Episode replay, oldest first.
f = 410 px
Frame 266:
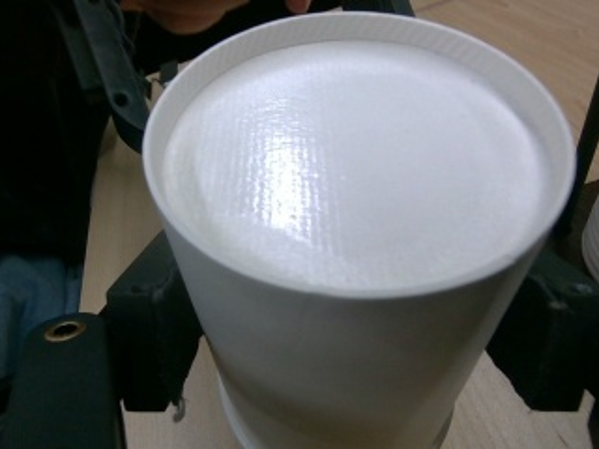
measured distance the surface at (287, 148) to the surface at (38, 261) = 30.5 cm.
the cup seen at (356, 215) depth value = 5.8 cm.
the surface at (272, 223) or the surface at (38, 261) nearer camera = The surface at (272, 223).
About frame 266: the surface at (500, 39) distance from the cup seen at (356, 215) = 36.2 cm.
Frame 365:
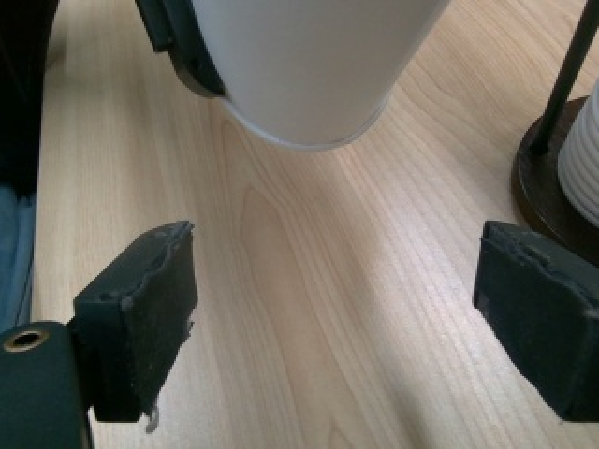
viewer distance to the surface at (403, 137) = 22.5 cm.
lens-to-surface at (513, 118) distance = 21.9 cm.
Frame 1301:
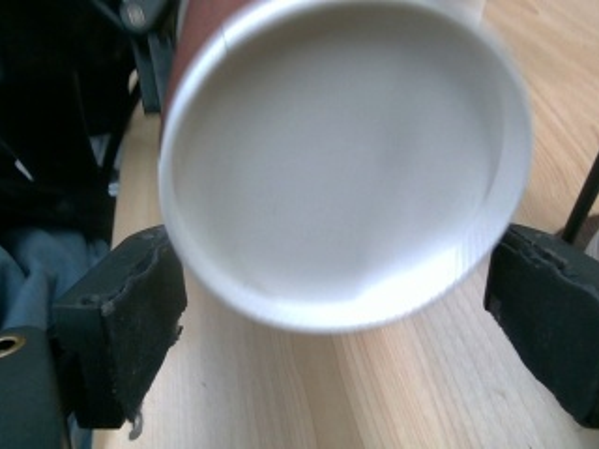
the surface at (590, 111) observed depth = 28.7 cm.
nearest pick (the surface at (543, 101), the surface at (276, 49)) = The surface at (276, 49).
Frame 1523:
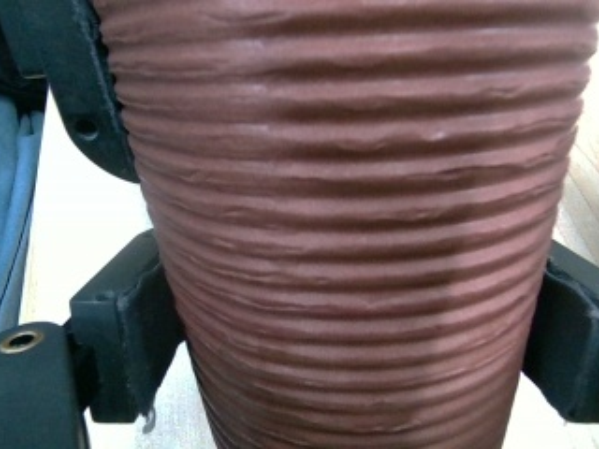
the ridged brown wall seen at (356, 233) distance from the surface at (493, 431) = 4.9 cm.
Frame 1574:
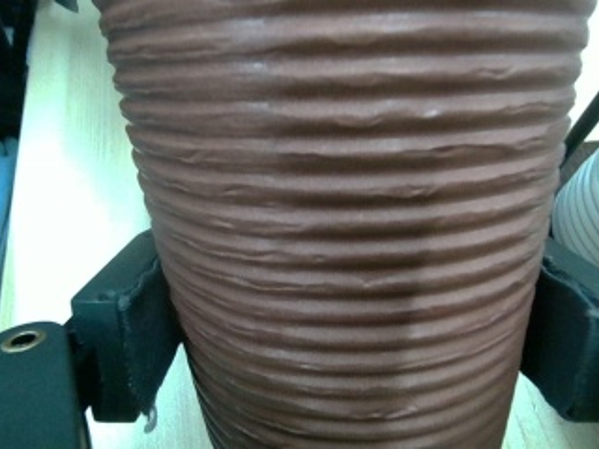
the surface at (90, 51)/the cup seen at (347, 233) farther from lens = The surface at (90, 51).
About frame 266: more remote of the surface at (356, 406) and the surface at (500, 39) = The surface at (500, 39).
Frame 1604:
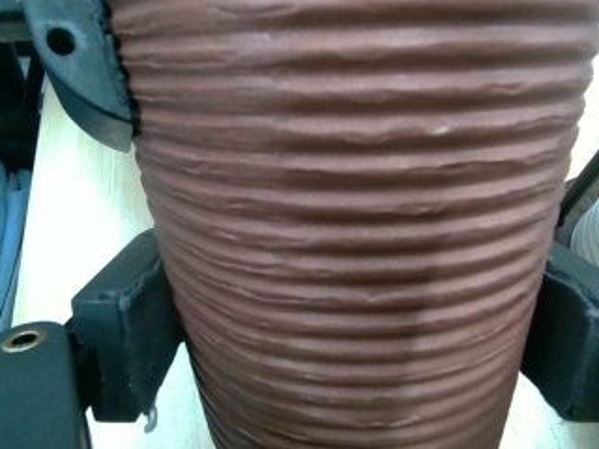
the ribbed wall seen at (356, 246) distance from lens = 4.8 cm.
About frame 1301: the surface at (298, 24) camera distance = 5.7 cm.
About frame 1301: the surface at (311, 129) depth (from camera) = 6.4 cm.
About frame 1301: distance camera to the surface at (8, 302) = 24.6 cm.
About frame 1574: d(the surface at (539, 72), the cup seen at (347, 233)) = 2.9 cm.
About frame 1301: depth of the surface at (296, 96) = 6.1 cm.
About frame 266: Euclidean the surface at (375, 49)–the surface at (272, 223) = 4.3 cm.
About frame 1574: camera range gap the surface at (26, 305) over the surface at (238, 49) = 15.0 cm.
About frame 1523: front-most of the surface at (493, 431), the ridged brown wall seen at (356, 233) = The ridged brown wall seen at (356, 233).
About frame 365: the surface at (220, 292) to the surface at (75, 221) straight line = 10.6 cm.
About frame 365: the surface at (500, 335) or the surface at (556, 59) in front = The surface at (500, 335).
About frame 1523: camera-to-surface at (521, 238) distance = 5.4 cm.
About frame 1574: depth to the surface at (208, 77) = 4.5 cm.
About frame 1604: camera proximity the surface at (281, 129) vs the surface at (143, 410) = The surface at (281, 129).
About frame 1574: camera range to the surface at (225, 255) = 5.4 cm.
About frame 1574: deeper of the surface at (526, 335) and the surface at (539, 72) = The surface at (526, 335).
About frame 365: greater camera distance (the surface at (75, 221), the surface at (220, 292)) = The surface at (75, 221).
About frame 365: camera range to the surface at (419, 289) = 17.8 cm.
